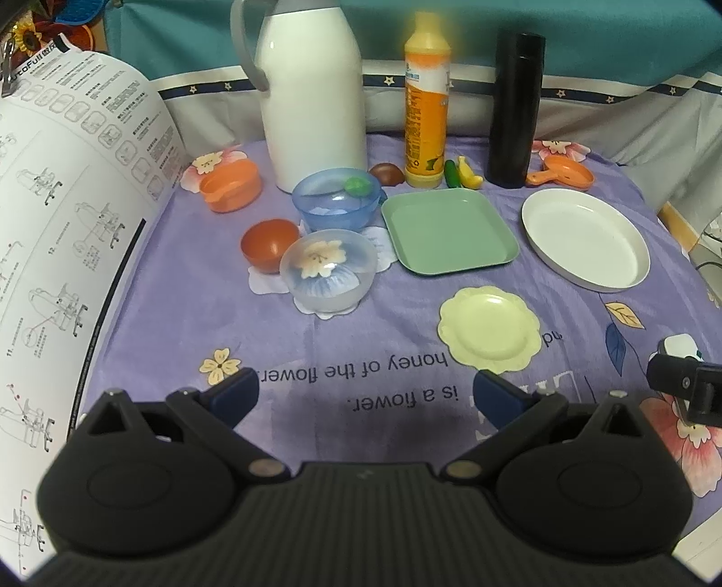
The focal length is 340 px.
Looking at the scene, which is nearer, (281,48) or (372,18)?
(281,48)

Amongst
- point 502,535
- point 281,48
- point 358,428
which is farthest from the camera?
point 281,48

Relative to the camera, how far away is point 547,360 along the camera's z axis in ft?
0.852

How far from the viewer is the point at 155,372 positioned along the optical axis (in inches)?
10.91

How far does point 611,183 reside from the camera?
1.487 ft

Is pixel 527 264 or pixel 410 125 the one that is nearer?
pixel 527 264

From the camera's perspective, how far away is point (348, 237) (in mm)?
334

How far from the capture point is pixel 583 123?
1.436 ft

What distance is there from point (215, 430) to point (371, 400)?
193mm

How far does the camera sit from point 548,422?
75mm

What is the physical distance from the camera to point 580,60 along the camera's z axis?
32.2 centimetres

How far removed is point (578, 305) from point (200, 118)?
2.184ft

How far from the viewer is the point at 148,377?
274 millimetres

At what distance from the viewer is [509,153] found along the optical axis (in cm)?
40.8

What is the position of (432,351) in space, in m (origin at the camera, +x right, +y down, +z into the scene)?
(0.059, 0.053, 0.279)

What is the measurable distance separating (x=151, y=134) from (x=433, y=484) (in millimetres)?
611

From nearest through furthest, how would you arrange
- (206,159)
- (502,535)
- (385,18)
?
(502,535) → (385,18) → (206,159)

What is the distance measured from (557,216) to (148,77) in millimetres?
750

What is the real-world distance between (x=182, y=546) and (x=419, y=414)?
22.6 cm

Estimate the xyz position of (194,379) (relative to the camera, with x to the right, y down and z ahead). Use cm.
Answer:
(-15.5, 8.3, 27.1)

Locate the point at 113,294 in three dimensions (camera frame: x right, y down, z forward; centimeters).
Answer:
(-33.7, 0.6, 36.0)

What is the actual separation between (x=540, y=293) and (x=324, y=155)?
1.018ft

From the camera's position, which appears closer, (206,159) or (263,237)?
(263,237)
